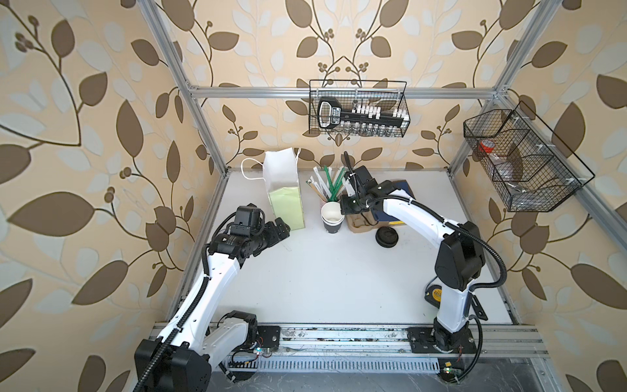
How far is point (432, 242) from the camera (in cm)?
54.0
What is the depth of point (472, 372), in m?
0.693
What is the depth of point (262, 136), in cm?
110.6
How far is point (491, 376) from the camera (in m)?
0.695
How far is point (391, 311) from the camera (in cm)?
82.7
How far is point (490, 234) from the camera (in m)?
0.978
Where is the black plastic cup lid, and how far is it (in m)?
(386, 236), 0.963 m
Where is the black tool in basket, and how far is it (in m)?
(330, 115), 0.861 m
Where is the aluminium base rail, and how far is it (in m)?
(281, 348), 0.743 m
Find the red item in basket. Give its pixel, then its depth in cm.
(486, 146), 88.8 cm
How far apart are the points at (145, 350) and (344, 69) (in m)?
0.935
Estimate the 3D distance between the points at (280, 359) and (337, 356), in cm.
17.2
